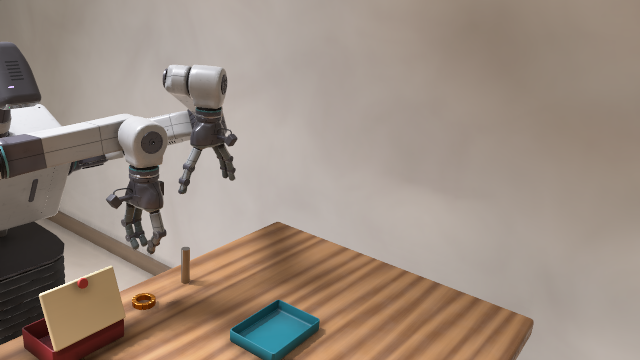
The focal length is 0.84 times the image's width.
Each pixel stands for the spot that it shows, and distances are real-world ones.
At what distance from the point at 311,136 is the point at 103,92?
1271 mm

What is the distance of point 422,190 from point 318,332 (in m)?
0.766

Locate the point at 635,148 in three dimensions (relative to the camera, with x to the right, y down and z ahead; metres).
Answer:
(0.819, -0.082, 1.407)

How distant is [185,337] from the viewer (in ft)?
3.656

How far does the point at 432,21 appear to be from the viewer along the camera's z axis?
164.1 cm

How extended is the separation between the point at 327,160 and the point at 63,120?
173.6cm

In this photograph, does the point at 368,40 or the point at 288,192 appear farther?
the point at 288,192

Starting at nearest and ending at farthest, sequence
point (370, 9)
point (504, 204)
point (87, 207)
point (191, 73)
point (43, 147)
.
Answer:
point (43, 147)
point (191, 73)
point (504, 204)
point (370, 9)
point (87, 207)

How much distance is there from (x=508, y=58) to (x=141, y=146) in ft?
3.428

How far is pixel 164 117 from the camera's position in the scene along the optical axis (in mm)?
1550

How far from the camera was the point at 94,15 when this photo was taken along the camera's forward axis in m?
2.584

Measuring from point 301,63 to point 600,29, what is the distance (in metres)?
0.968

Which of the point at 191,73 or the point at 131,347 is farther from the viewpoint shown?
the point at 191,73

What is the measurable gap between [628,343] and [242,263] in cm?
110.3

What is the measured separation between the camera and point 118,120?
1.093 metres

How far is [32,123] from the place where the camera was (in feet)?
4.516

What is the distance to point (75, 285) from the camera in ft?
3.290

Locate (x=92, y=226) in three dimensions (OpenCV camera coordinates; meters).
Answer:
(-1.268, 0.259, 3.020)

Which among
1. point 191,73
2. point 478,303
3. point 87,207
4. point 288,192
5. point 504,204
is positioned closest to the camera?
point 191,73

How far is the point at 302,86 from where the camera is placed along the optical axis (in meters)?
1.975

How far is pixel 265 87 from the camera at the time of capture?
207.6 centimetres

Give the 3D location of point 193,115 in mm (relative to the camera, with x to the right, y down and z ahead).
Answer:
(-364, -186, 1559)
